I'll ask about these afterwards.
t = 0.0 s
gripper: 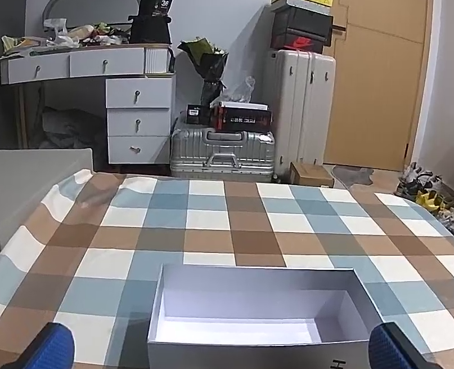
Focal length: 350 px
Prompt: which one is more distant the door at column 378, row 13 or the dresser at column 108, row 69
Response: the door

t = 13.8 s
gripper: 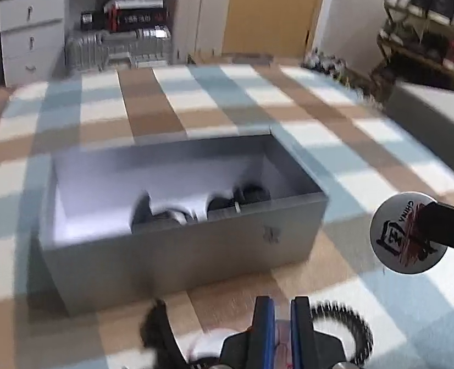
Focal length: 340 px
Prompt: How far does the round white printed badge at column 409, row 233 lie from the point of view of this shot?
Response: Approximately 0.5 feet.

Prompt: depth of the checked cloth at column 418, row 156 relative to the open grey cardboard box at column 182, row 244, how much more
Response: I'd say 0.8 feet.

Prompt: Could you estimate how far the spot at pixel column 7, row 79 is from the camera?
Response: The depth is 4.5 feet.

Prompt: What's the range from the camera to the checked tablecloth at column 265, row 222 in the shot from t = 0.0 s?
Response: 1.7 feet or so.

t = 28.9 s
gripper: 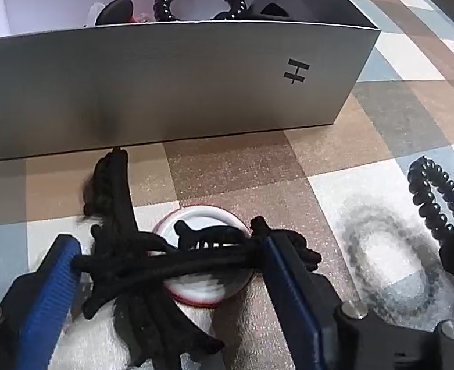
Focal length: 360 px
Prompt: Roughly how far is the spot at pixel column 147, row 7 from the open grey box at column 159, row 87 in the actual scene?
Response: Roughly 0.3 feet.

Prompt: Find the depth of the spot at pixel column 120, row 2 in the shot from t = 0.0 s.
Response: 6.0 feet, roughly.

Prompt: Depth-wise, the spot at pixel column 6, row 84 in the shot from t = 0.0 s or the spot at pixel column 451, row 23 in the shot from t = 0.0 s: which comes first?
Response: Pretty sure it's the spot at pixel column 6, row 84 in the shot from t = 0.0 s.

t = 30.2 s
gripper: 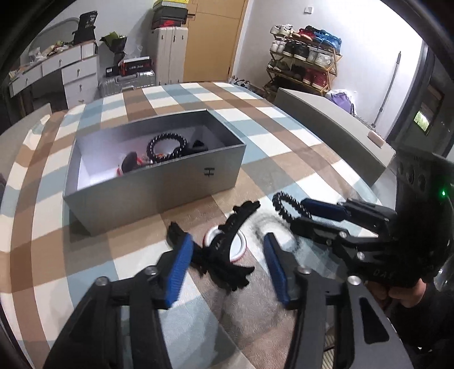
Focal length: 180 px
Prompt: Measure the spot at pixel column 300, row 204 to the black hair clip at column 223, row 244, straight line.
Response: My estimate is 0.3 feet.

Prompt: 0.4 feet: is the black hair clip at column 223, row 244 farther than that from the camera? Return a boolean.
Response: True

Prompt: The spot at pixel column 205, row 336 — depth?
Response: Looks like 0.3 feet.

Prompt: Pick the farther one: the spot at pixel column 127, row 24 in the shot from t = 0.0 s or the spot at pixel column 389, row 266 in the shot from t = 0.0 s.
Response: The spot at pixel column 127, row 24 in the shot from t = 0.0 s is more distant.

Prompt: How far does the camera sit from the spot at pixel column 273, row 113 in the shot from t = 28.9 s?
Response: Looks like 0.6 feet.

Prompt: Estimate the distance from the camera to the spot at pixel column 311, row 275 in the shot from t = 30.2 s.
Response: Maybe 0.2 feet.

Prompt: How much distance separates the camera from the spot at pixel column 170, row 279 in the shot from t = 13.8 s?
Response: Roughly 0.7 feet from the viewpoint.

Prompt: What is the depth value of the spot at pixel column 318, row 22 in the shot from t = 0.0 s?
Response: About 5.5 feet.

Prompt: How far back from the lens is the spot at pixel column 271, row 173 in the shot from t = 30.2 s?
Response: 0.8 feet from the camera.

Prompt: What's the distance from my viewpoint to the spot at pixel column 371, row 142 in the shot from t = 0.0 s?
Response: Its depth is about 7.7 feet.

